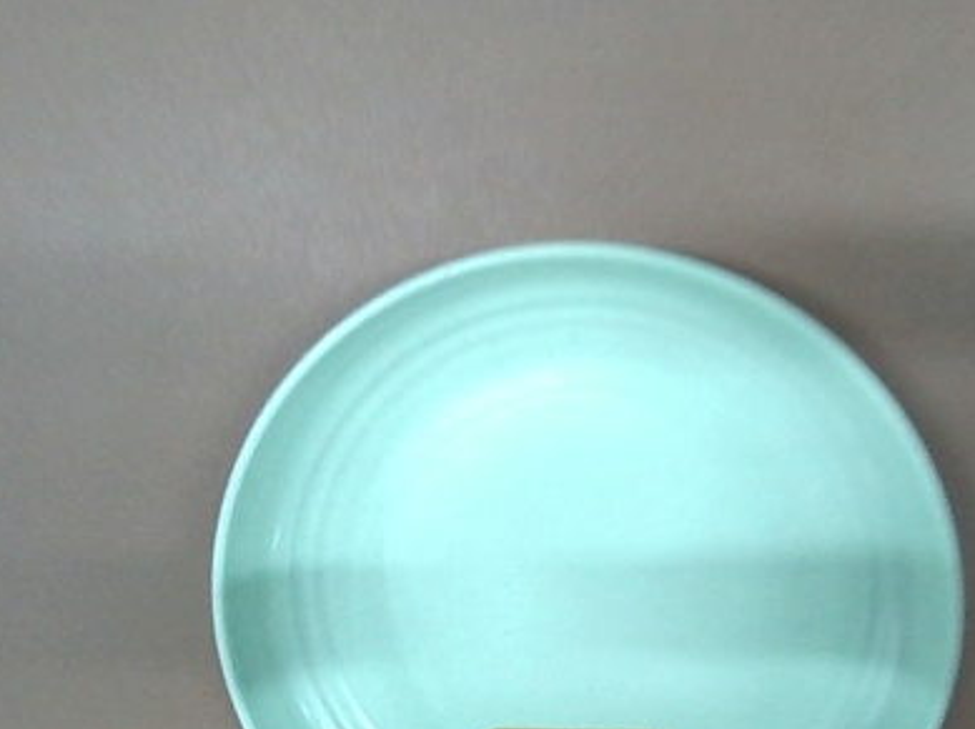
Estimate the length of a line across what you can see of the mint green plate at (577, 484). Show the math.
Real size ≈ 19.5 cm
Edges: (218, 529), (959, 571)
Size in the image = √((959 - 218)² + (571 - 529)²) = 742 px
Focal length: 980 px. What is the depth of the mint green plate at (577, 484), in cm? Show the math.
Distance from the camera = focal length · real size / size in the image = 980 · 19.5 / 742 = 25.8 cm
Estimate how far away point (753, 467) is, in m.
0.267
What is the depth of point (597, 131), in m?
0.255
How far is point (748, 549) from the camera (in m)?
0.273
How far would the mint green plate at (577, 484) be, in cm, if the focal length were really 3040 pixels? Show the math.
Distance from the camera = focal length · real size / size in the image = 3040 · 19.5 / 742 = 79.9 cm
